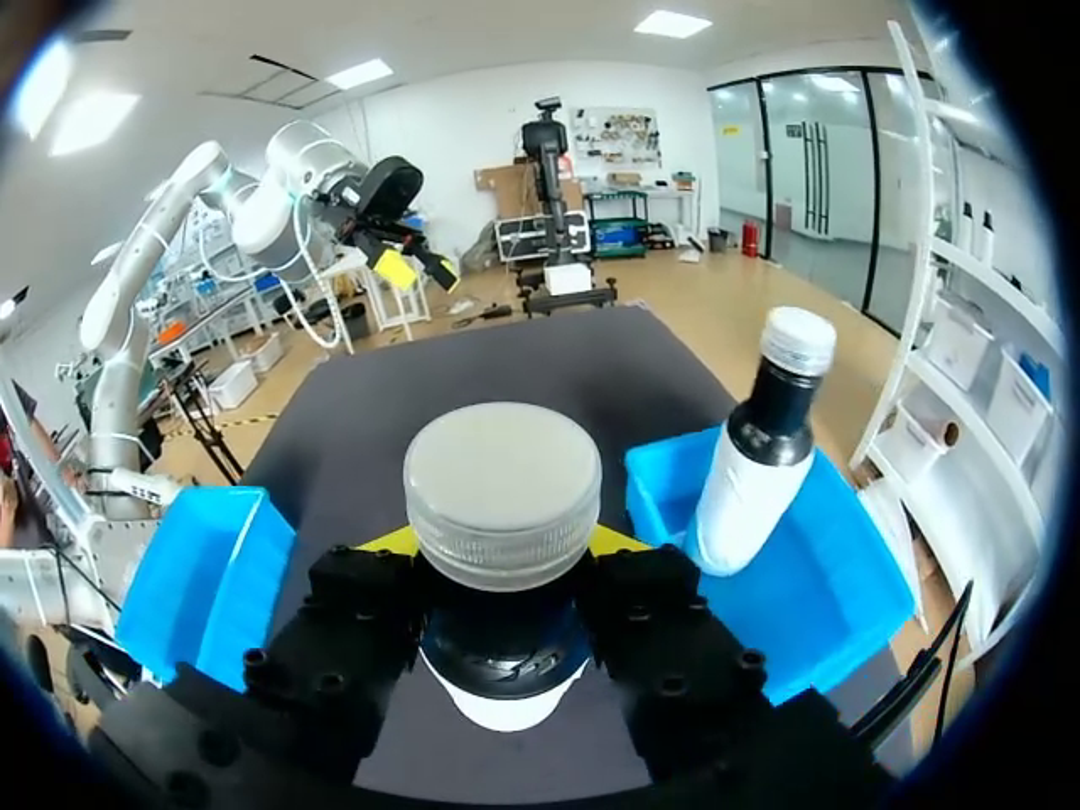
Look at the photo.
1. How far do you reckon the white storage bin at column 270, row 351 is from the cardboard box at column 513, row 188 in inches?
116.3
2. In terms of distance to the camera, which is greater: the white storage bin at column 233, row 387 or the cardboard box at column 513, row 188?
cardboard box
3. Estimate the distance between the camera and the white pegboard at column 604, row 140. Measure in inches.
132.4
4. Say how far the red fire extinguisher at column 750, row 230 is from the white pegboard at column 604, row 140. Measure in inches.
78.4
